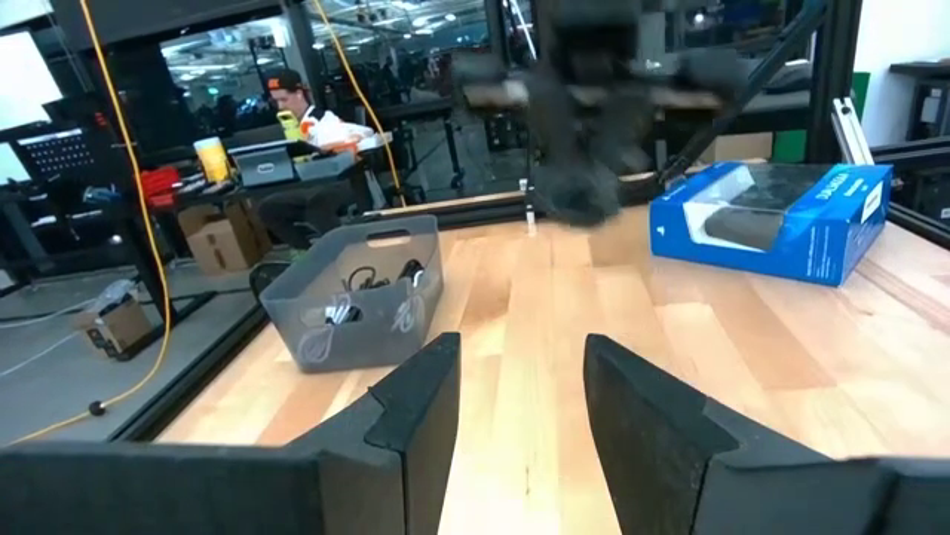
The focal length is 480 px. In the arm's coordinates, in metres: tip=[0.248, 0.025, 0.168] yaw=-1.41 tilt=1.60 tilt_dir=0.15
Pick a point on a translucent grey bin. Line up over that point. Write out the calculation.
Translucent grey bin: at (331, 347)
Going straight down, the gripper lands: below the image
Offset right in the image ≈ -0.166 m
Offset up in the image ≈ 0.294 m
Image right, in the arm's axes = (cos(yaw), sin(yaw)) = (cos(-1.41), sin(-1.41)) = (0.160, -0.987)
Image up, in the arm's axes = (-sin(yaw), cos(yaw)) = (0.987, 0.160)
Move = offset right · image right + offset up · image up = -0.166 · (0.160, -0.987) + 0.294 · (0.987, 0.160) = (0.264, 0.211) m
Target = tip + move = (0.248, 0.025) + (0.264, 0.211) = (0.512, 0.236) m
Length of the move = √(0.264² + 0.211²) = 0.338 m
Already lined up (within 0.02 m)? 0.338 ≥ 0.02, so no
